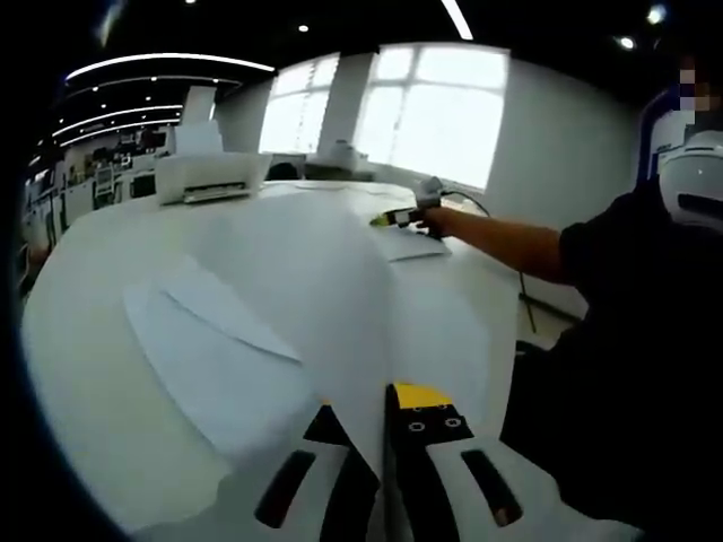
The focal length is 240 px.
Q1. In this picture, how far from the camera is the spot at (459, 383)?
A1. 0.181 metres

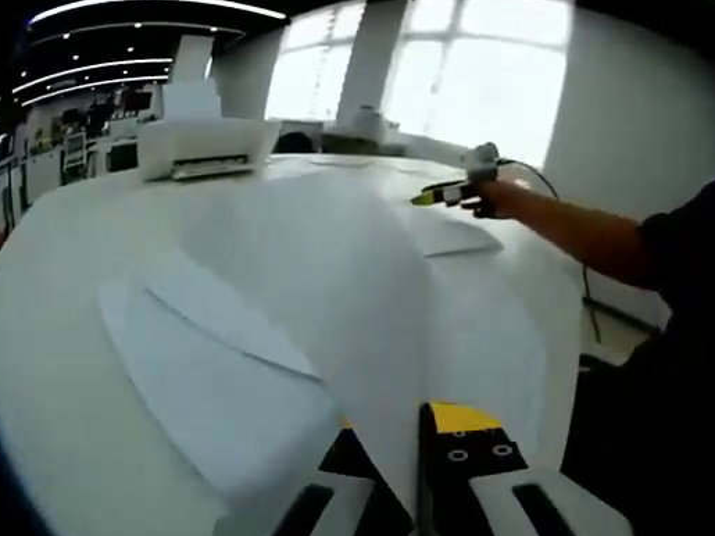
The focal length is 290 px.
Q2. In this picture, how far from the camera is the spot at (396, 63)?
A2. 2.531 metres

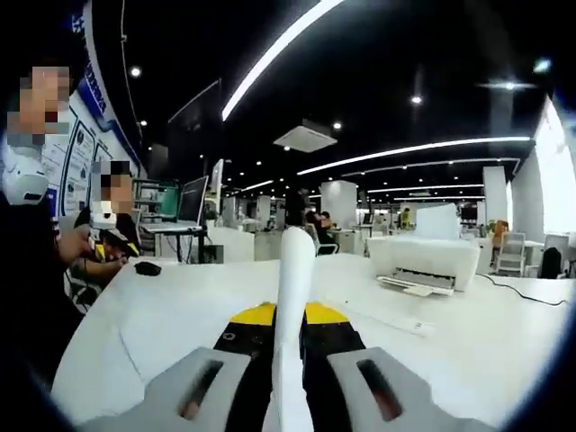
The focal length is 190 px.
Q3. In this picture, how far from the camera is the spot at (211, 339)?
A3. 0.243 metres

